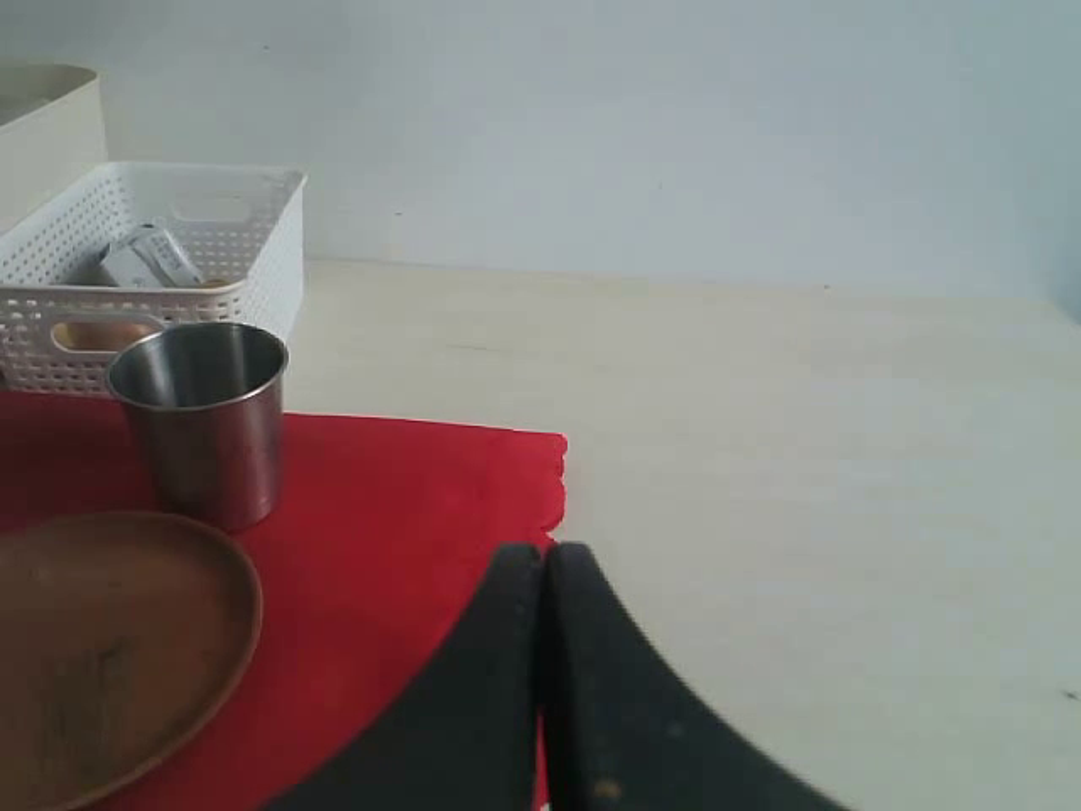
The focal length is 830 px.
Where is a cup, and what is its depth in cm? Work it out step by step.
Pixel: (196, 387)
Opposite edges: (187, 513), (199, 323)
Span in the image = sqrt((199 - 187)^2 + (513 - 323)^2) = 190 px
Actual span: about 9.1 cm
Depth = focal length * actual span / span in the image = 830 * 9.1 / 190 = 39.8 cm
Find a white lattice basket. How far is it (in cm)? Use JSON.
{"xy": [233, 215], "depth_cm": 62.3}
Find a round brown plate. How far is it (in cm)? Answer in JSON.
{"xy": [132, 609], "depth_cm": 34.8}
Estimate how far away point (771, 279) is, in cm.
68.9
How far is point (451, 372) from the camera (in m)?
0.55
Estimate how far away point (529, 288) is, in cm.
66.5
